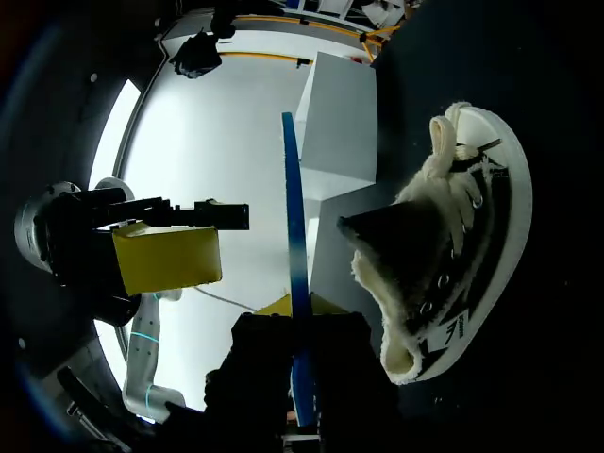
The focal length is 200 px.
Input: Please verify whether the lens is less than 200 millimeters from the surface at (362, 139). Answer yes or no.
Output: No
Input: Depth reading at the shoe at (462, 246) in mm?
Output: 88 millimeters
Input: In this picture, how far from the camera is the surface at (185, 337) in mm?
Output: 1413 millimeters
Input: Estimate the distance from the camera to the surface at (306, 170). Give it in mm.
Output: 329 millimeters
Input: The surface at (181, 153) and the surface at (340, 130): which one is nearer to the camera?
Output: The surface at (340, 130)
